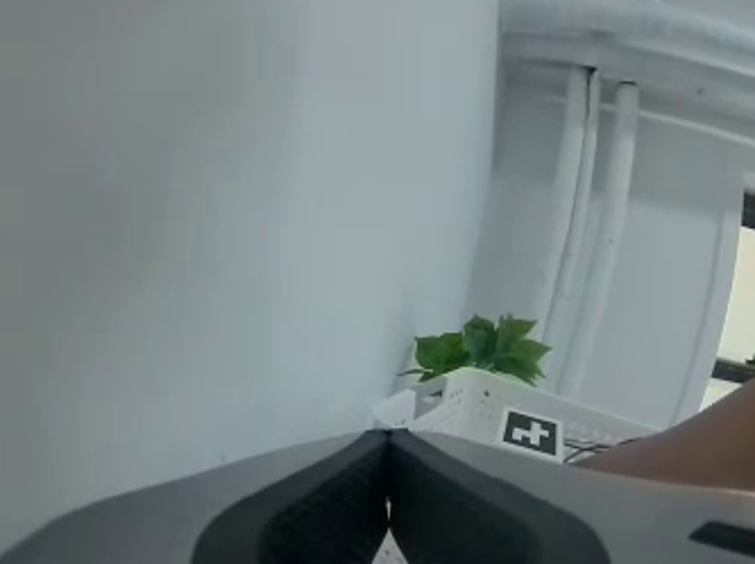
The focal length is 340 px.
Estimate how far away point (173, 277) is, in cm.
19.5
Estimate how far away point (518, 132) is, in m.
1.428
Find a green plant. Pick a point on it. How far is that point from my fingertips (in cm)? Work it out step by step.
Where the fingertips would meet: at (411, 418), depth ≈ 11.0 cm
Green plant: at (499, 347), depth ≈ 66.0 cm
Forward = object depth - fingertip depth = 66.0 - 11.0 = 55.0 cm
Right of the fingertips ≈ 21.7 cm
Down from the fingertips ≈ 12.1 cm
Distance = √(forward² + right² + down²) = √(55.0² + 21.7² + 12.1²) = 60.4 cm
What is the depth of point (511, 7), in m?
0.956
